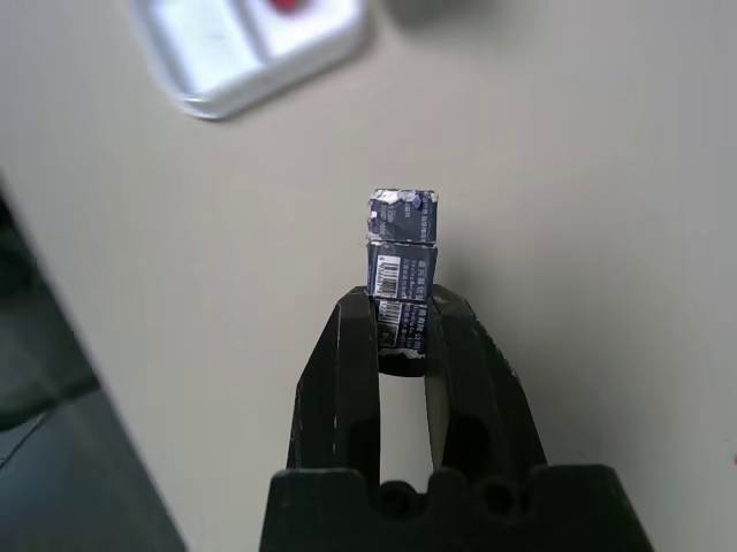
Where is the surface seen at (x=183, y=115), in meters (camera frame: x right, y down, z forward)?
(-0.076, -0.068, 0.192)

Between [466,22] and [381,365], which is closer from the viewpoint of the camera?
[381,365]

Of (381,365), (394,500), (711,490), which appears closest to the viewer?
(394,500)

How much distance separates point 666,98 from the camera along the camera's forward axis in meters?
0.18

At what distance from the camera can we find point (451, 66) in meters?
0.19

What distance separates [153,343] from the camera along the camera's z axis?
0.619 ft

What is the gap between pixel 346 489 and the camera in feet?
0.20

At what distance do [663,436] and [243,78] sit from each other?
8.87 inches

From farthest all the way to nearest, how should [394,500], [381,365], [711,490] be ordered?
[711,490] → [381,365] → [394,500]

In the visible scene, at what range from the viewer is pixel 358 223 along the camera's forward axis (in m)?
0.19

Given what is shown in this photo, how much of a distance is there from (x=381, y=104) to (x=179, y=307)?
120mm

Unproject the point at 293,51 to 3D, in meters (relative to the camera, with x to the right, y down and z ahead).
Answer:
(-0.028, -0.093, 0.187)

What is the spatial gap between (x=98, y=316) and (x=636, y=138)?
0.771 feet

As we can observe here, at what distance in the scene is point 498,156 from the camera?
0.19 metres

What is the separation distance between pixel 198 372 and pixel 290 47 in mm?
141

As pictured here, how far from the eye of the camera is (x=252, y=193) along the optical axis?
19.0cm

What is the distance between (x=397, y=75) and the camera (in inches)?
7.44

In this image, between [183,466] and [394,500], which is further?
[183,466]

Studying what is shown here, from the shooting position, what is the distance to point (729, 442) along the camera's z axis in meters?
0.18

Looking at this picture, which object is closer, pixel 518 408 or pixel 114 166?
pixel 518 408

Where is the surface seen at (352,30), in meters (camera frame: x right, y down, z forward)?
(-0.003, -0.101, 0.184)

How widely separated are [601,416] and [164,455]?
0.591 feet

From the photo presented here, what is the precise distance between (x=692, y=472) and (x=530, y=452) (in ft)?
0.52
